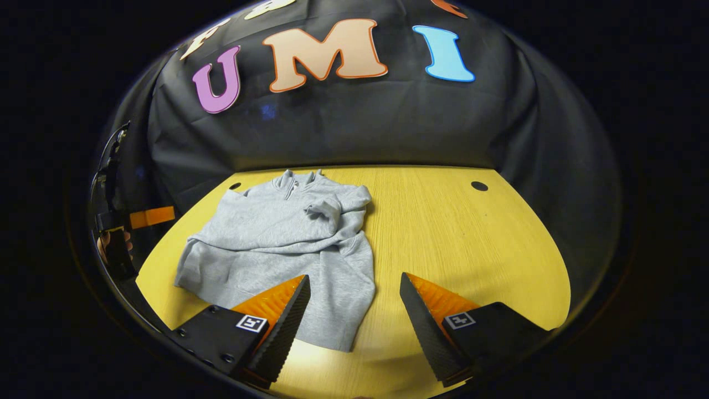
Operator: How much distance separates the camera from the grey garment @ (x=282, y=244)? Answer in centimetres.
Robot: Around 29.8 centimetres
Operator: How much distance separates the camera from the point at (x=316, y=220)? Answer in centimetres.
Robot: Around 32.4 centimetres
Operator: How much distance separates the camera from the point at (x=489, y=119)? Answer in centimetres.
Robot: Around 41.4 centimetres
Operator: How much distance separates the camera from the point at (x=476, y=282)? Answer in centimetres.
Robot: Around 21.3 centimetres
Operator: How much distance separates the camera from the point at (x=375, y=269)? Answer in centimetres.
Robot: Around 27.4 centimetres
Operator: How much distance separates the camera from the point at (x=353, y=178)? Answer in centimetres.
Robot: Around 55.1 centimetres
